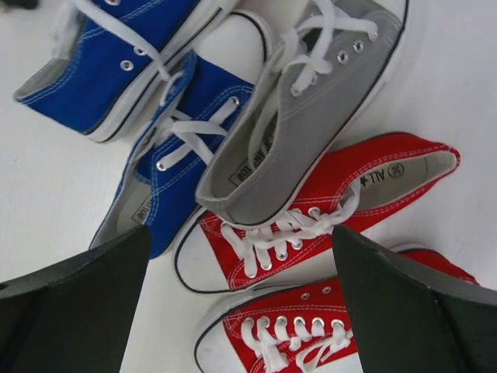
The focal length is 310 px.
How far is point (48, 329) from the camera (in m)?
0.07
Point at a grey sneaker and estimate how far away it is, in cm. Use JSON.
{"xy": [311, 92], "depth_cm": 20.2}
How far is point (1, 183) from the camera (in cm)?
35.4
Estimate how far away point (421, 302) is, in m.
0.07
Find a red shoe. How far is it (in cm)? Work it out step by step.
Pixel: (361, 183)
Opposite edges: (183, 284), (457, 153)
Size in pixels = √((457 - 183)² + (284 - 153)²) = 304 px
Real size ≈ 23.9 cm
Distance = focal length · real size / size in pixels = 310 · 23.9 / 304 = 24.4 cm
